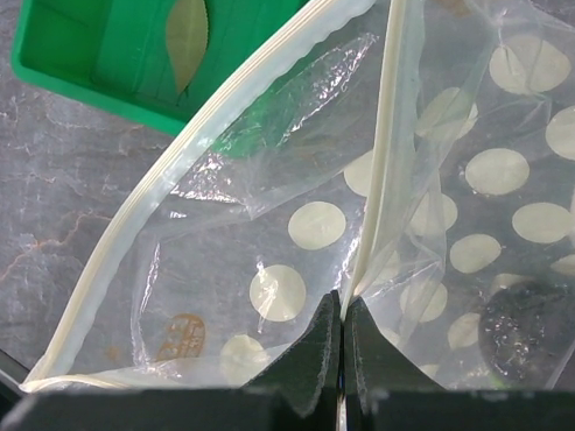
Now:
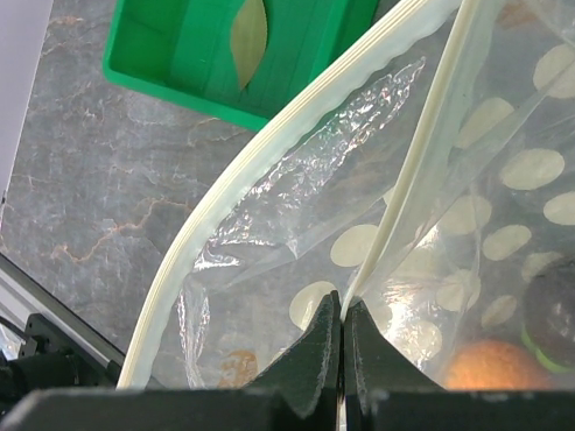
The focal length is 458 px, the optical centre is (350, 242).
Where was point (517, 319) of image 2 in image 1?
[486, 352]
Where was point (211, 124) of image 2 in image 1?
[146, 129]
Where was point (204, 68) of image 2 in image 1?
[136, 66]
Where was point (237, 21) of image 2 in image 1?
[173, 15]
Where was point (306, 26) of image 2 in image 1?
[252, 24]
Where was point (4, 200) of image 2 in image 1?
out of view
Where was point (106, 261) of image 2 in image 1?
[26, 282]
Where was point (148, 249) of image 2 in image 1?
[76, 269]
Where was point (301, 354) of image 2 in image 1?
on the gripper
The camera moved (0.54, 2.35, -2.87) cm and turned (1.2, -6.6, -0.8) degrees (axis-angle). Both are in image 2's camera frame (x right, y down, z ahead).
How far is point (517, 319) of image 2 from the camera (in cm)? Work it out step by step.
Same point in image 1: (486, 352)
Lens distortion: small
With the camera's turn undone = (486, 352) rotated by (-1.2, 6.6, 0.8) degrees = (545, 369)
Parallax in y = 369 - 319 = 50 px
Pixels from centre = 369 - 242 = 127 px
Depth = (focal length * move down - pixels from centre * move ahead) / parallax = (458 * 2.35 - 127 * (-2.87)) / 50 = (1076.3 - (-364.49)) / 50 = 1440.79 / 50 = 28.8 cm
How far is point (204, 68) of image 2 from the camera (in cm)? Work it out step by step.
Same point in image 1: (136, 66)
Lens distortion: small
With the camera's turn undone = (136, 66) rotated by (-1.2, 6.6, 0.8) degrees = (201, 82)
Parallax in y = 82 - 68 = 14 px
Pixels from centre = 82 - 242 = -160 px
Depth = (focal length * move down - pixels from centre * move ahead) / parallax = (458 * 2.35 - (-160) * (-2.87)) / 14 = (1076.3 - 459.2) / 14 = 617.1 / 14 = 44.1 cm
